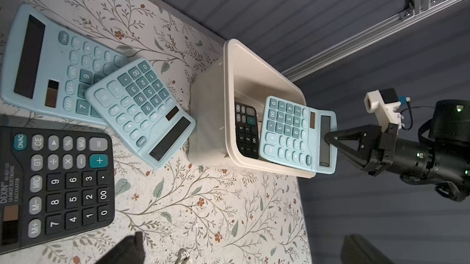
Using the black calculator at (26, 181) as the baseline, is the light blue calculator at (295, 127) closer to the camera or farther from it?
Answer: farther
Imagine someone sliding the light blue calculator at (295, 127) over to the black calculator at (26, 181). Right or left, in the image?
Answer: left
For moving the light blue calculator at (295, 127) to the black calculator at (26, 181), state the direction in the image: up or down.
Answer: down
